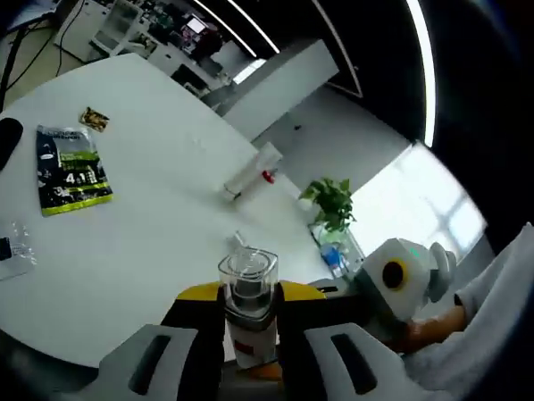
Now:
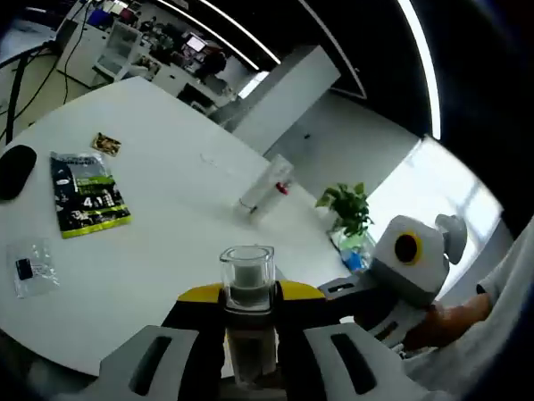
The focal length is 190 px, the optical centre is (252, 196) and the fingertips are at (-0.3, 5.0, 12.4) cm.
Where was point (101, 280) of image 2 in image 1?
[80, 262]
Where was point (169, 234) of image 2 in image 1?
[151, 215]
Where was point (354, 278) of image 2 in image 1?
[340, 282]
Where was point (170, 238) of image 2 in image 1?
[152, 219]
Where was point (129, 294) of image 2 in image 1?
[109, 277]
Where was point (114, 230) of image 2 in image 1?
[95, 209]
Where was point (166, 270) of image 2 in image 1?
[147, 253]
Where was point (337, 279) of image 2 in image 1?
[323, 279]
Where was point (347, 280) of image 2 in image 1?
[332, 283]
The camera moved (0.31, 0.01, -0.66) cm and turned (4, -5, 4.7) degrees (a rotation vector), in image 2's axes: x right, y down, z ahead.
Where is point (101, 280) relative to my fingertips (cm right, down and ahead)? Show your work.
Match in image 1: (80, 262)
Lens distortion: too large to triangulate
Depth ≈ 14.5 cm
Right of the camera ≈ -16.8 cm
Down from the camera ≈ 9.3 cm
From the fingertips = (right, down, depth) − fingertips = (-16.8, 9.3, 14.5) − (-0.3, 5.0, 12.4) = (-16.5, 4.3, 2.1) cm
Would closing now pinch that exact spot? no
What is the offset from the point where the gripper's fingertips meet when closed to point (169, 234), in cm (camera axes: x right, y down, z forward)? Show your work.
Match in image 1: (151, 215)
Lens distortion: too large to triangulate
Depth ≈ 27.8 cm
Right of the camera ≈ -13.2 cm
Down from the camera ≈ 6.0 cm
From the fingertips = (right, down, depth) − fingertips = (-13.2, 6.0, 27.8) − (-0.3, 5.0, 12.4) = (-12.9, 1.0, 15.4) cm
Would closing now pinch that exact spot? no
